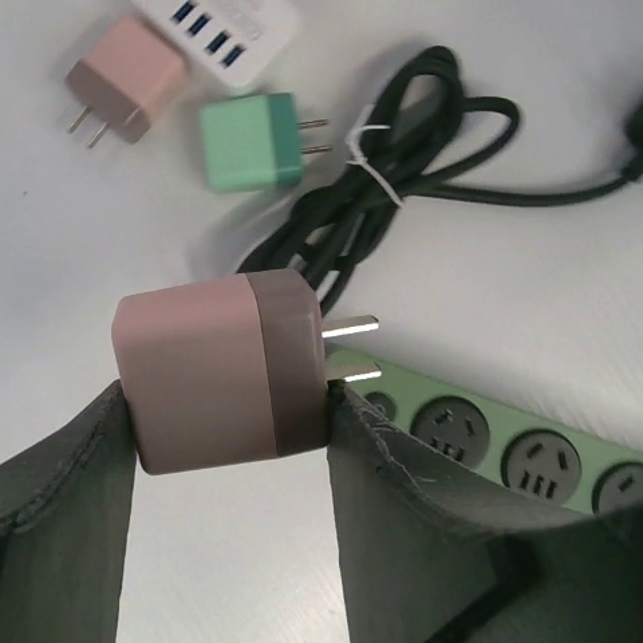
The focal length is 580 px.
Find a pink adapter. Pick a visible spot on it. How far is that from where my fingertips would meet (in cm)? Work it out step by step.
Where the fingertips would meet: pixel (234, 392), depth ≈ 14.9 cm
Pink adapter: pixel (219, 340), depth ≈ 12.3 cm
Ahead = object depth - fingertip depth = 12.3 - 14.9 = -2.6 cm
Right of the fingertips ≈ -0.3 cm
Down from the fingertips ≈ -1.4 cm
Straight-line distance = √(ahead² + right² + down²) = √((-2.6)² + (-0.3)² + (-1.4)²) = 3.0 cm
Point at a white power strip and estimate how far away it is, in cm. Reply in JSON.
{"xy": [231, 34], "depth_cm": 26.8}
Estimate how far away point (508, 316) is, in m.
0.293
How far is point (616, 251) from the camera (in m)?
0.293
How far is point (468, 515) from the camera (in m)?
0.065
